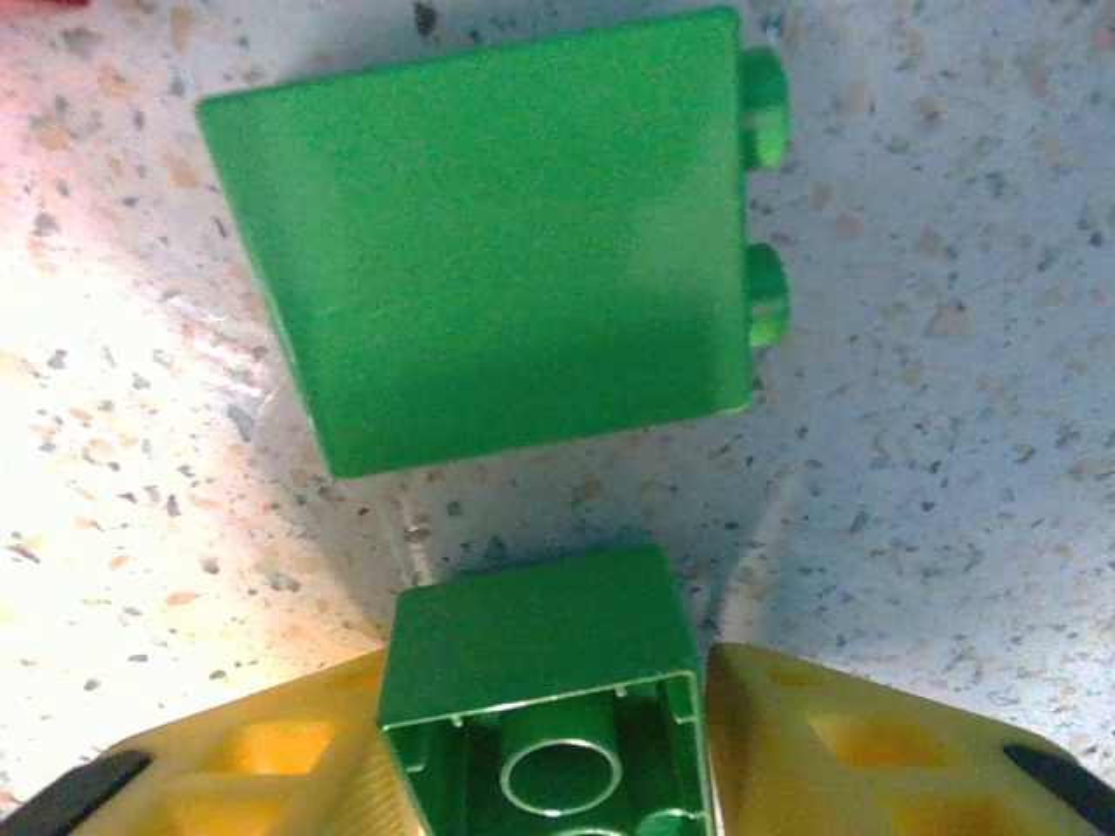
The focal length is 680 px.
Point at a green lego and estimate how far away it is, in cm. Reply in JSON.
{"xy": [485, 741], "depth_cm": 8.2}
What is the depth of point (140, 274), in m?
0.07
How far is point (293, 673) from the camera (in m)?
0.09
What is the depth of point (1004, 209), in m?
0.07
